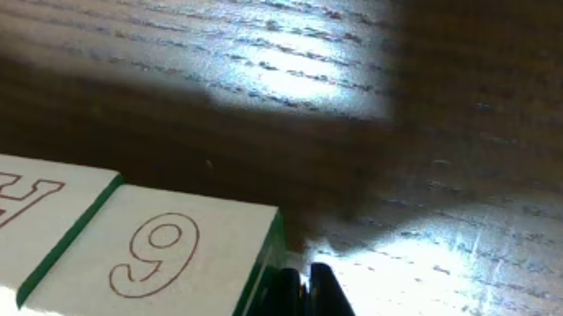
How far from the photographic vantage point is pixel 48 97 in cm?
10.9

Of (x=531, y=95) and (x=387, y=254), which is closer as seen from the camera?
(x=531, y=95)

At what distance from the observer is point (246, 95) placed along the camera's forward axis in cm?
9.4

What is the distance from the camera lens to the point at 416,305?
0.104m

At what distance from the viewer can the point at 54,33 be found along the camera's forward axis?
0.100 m

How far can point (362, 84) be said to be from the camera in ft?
0.282

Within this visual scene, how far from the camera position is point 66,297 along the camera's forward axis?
0.268 feet

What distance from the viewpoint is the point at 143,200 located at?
0.095 m

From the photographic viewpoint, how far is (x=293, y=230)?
10.5 centimetres

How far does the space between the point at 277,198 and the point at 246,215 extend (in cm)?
1.3

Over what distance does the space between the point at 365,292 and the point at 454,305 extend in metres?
0.017

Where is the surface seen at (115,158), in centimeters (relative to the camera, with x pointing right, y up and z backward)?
(-3.4, 0.0, -11.1)

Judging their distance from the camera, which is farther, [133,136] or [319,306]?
[133,136]

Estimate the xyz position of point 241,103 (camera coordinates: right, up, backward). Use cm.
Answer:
(-0.7, 1.0, -9.5)

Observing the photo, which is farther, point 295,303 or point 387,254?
point 387,254

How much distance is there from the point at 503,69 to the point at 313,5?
0.100ft

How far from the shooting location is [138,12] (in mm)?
92

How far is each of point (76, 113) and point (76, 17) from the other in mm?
21

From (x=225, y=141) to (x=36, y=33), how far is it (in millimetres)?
42

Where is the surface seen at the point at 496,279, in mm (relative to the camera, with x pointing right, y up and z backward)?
(38, -21, -95)
